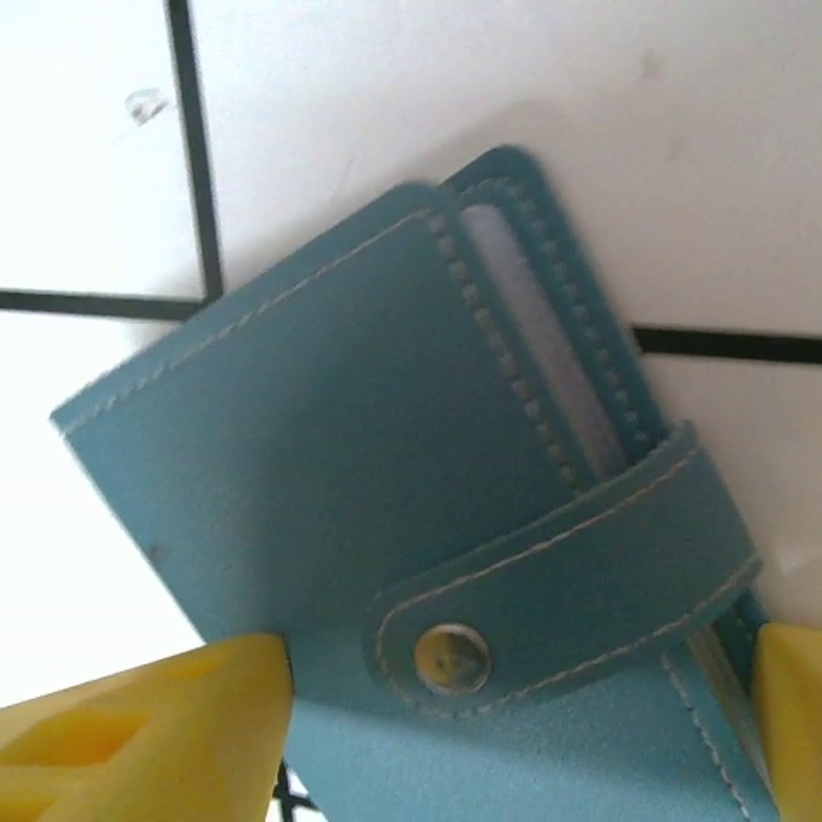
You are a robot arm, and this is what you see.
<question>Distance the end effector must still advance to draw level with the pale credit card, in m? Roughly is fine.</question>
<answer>0.01 metres</answer>
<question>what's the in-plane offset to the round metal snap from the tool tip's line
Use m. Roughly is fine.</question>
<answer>0.01 metres left, 0.01 metres up</answer>
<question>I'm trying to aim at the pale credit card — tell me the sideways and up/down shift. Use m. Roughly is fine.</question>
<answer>0.00 metres right, 0.04 metres up</answer>
